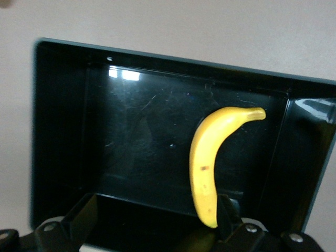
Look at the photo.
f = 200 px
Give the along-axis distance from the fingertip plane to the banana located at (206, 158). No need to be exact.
Roughly 11 cm
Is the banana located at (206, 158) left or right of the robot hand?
Right
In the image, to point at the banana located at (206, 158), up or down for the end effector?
Up
